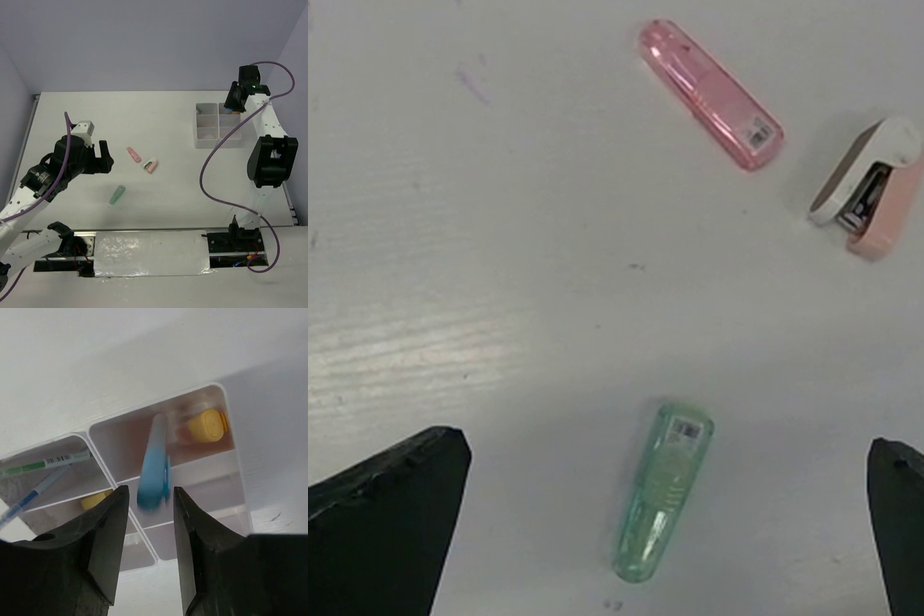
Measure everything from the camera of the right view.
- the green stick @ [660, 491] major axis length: 0.086 metres
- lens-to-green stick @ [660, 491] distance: 0.344 metres
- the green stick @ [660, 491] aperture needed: 0.025 metres
